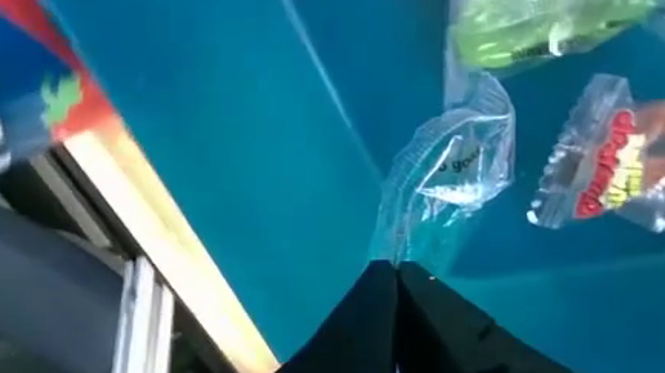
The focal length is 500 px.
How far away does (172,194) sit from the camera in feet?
0.359

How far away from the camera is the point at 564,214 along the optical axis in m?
0.122

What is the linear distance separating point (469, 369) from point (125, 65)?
9.1cm

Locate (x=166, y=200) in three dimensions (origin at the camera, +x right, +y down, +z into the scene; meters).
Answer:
(-0.075, 0.006, 0.229)

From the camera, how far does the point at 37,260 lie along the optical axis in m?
0.891

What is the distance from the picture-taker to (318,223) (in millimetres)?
138

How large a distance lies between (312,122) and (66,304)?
37.16 inches

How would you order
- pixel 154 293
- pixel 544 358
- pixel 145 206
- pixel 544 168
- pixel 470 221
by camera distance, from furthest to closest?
pixel 154 293, pixel 145 206, pixel 470 221, pixel 544 168, pixel 544 358

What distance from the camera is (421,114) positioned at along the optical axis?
14.6 cm

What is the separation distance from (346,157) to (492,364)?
0.100 m

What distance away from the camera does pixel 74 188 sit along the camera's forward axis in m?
0.257

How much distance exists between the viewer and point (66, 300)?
91.7 centimetres

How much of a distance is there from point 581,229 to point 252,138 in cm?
9.6

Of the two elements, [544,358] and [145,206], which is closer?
[544,358]

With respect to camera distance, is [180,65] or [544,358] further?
[180,65]

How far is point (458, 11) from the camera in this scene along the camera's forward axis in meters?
0.121

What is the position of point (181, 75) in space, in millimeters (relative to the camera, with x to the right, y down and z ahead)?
(-34, -25, 115)
